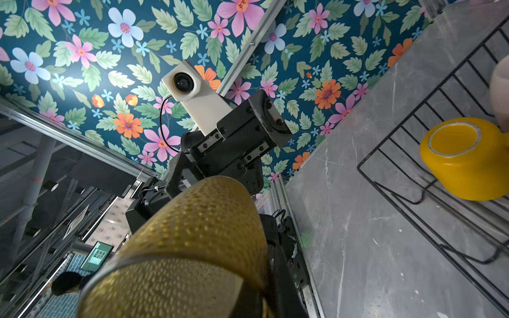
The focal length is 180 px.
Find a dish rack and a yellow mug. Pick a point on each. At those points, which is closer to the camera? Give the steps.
Dish rack: pixel (460, 96), depth ≈ 37.2 cm
Yellow mug: pixel (464, 147), depth ≈ 22.6 cm
Depths: 22.6 < 37.2
Answer: yellow mug
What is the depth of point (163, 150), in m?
0.701
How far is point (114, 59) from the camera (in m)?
0.549
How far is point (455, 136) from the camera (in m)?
0.238
